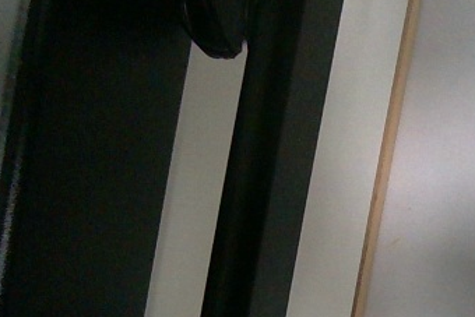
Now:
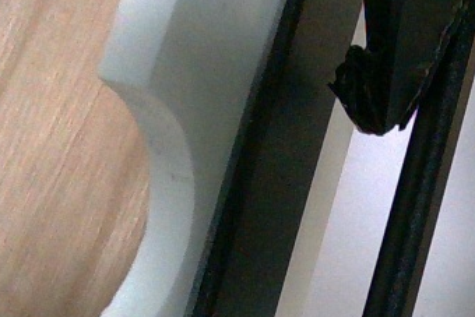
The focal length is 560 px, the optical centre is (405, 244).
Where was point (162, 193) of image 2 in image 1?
moved
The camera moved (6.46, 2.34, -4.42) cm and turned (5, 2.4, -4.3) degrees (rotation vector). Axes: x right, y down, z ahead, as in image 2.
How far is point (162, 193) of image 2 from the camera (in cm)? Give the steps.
In image 1: it moved, so can't triangulate
Depth by eye ~ 8.6 cm
